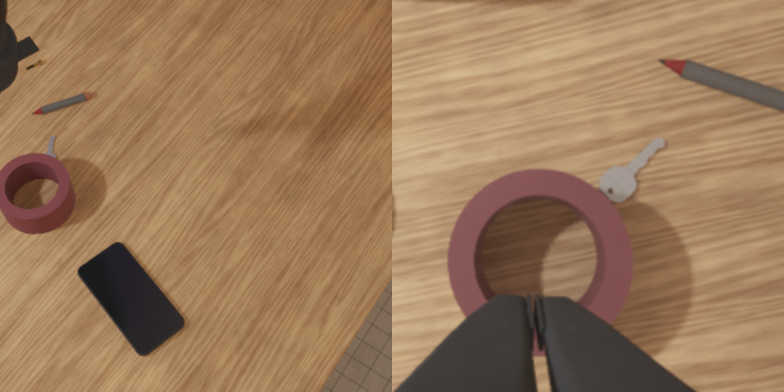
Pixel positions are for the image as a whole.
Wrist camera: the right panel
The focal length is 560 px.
distance camera to the marker at [736, 85]: 381 mm
the key at [625, 174] depth from viewpoint: 380 mm
the spot at pixel [641, 289] depth: 380 mm
depth of the spot at pixel [529, 172]: 329 mm
viewer distance to the spot at pixel [669, 110]: 388 mm
d(the spot at pixel [607, 16], the key at [625, 174]): 111 mm
estimated 3D distance, the spot at pixel [604, 337] to the spot at pixel [411, 232]: 284 mm
range to the spot at pixel [604, 337]: 111 mm
